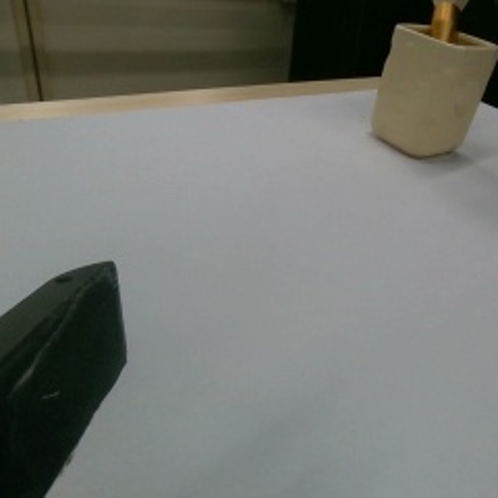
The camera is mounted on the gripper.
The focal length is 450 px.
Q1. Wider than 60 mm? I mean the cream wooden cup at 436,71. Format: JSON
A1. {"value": true}

